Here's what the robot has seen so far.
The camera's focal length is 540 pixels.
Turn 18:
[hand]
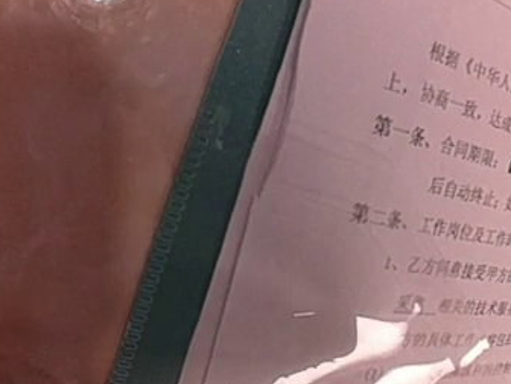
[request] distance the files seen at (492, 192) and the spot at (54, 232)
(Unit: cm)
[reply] 9.5 centimeters
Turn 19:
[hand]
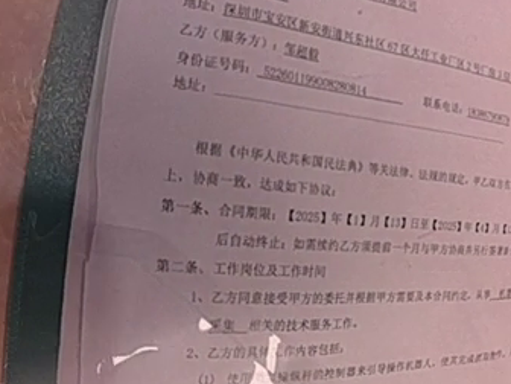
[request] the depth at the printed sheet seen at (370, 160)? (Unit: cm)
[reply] 17.9 centimeters
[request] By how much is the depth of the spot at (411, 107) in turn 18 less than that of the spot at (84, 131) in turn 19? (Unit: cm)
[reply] 4.2 centimeters
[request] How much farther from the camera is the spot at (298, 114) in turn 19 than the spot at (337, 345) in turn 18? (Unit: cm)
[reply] 5.7 centimeters
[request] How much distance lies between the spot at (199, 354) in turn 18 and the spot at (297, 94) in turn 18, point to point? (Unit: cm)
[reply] 5.3 centimeters
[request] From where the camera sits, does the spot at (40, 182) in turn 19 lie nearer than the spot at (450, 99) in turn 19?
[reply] yes
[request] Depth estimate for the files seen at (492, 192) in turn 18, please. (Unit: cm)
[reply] 11.8 centimeters
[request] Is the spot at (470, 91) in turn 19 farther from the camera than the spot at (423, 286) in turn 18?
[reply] yes
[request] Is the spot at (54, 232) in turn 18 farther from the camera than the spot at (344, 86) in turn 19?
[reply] no
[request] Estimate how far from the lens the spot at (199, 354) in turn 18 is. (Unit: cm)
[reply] 10.1 centimeters
